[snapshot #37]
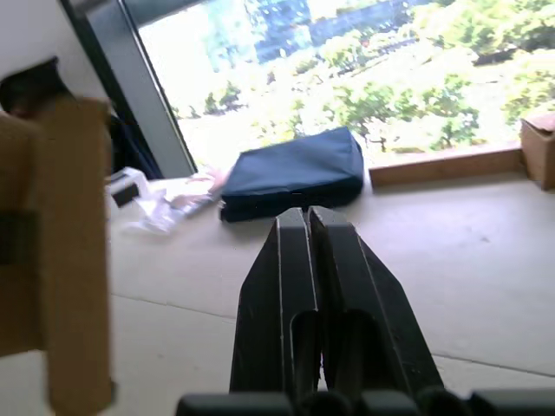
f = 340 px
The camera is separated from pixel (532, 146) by 37.2 cm.
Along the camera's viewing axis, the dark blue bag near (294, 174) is 51.2 cm out.
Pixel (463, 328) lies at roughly 25.5 cm from the camera.
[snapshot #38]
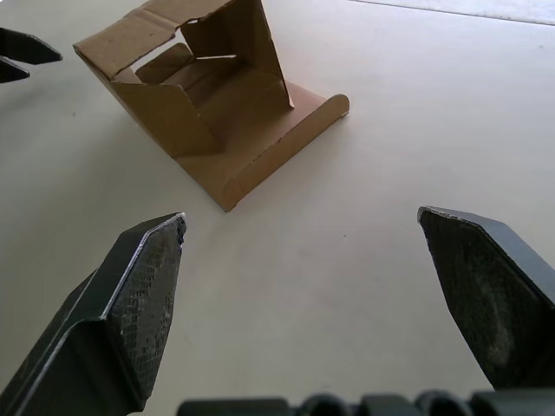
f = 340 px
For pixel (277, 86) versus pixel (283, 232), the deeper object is pixel (277, 86).
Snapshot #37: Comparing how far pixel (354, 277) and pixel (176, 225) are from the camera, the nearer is pixel (354, 277).
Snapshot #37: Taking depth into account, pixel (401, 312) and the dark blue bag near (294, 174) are 45.4 cm apart.
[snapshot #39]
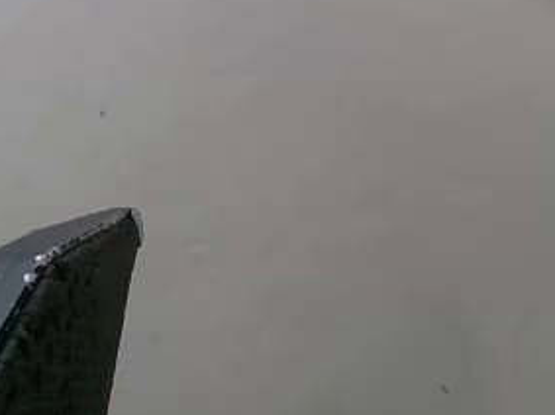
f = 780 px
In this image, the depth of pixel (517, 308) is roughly 12.4 cm.
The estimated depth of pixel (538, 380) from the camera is 11.7 cm.
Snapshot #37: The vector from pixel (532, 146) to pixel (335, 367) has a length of 42.1 cm.
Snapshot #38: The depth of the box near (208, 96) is 26.5 cm.
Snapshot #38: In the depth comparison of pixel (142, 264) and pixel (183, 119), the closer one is pixel (142, 264).
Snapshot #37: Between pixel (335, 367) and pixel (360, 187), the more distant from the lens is pixel (360, 187).
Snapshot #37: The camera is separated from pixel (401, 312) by 6.3 cm.
